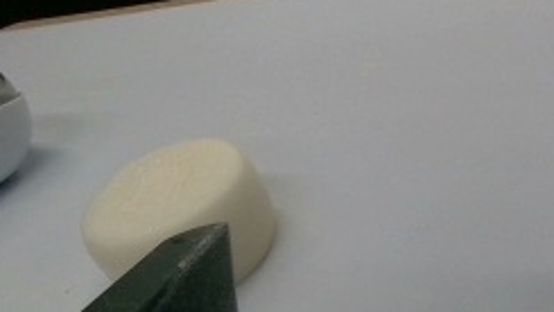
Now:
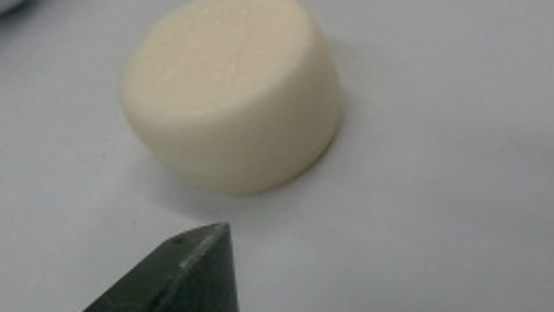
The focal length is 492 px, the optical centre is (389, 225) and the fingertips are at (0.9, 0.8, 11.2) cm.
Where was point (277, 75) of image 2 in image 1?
[212, 196]
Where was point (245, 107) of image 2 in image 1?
[186, 222]
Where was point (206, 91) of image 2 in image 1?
[154, 214]
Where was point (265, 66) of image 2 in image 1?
[203, 190]
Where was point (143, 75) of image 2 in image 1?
[102, 211]
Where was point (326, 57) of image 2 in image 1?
[258, 183]
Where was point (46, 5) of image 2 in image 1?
[25, 181]
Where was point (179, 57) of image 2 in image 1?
[133, 194]
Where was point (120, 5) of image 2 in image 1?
[91, 172]
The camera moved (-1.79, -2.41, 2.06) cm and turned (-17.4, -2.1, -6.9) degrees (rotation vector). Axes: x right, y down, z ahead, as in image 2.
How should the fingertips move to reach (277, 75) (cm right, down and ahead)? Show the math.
In image 1: (212, 196)
Lens distortion: small
Corrected for the turn = (212, 196) rotated by (17.4, 2.1, 6.9) degrees = (234, 18)
Shift in y = 18 - 75 = -57 px
Pixels from centre = 18 - 225 = -207 px
Depth = (focal length × move down - pixels from centre × move ahead) / shift = (492 × (-2.41) - (-207) × 2.06) / (-57) = (-1185.72 - (-426.42)) / (-57) = -759.3 / (-57) = 13.3 cm
Right of the camera = (x - centre x) × depth / focal length = (277 - 389) × 13.3 / 492 = -3.0 cm
Down from the camera = (y - centre y) × depth / focal length = (75 - 225) × 13.3 / 492 = -4.1 cm
From the fingertips = (right, down, depth) - fingertips = (-3.0, -4.1, 13.3) - (0.9, 0.8, 11.2) = (-3.9, -4.9, 2.1) cm
Would the fingertips close on that exact spot? no
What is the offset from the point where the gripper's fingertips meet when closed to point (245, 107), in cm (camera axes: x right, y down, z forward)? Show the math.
In image 1: (186, 222)
Lens distortion: small
Corrected for the turn = (186, 222) rotated by (17.4, 2.1, 6.9) degrees = (207, 44)
Shift in y = 44 - 107 = -63 px
Pixels from centre = 44 - 225 = -181 px
Depth = (focal length × move down - pixels from centre × move ahead) / shift = (492 × (-2.41) - (-181) × 2.06) / (-63) = (-1185.72 - (-372.86)) / (-63) = -812.86 / (-63) = 12.9 cm
Right of the camera = (x - centre x) × depth / focal length = (245 - 389) × 12.9 / 492 = -3.8 cm
Down from the camera = (y - centre y) × depth / focal length = (107 - 225) × 12.9 / 492 = -3.1 cm
From the fingertips = (right, down, depth) - fingertips = (-3.8, -3.1, 12.9) - (0.9, 0.8, 11.2) = (-4.7, -3.9, 1.7) cm
Would the fingertips close on that exact spot? no
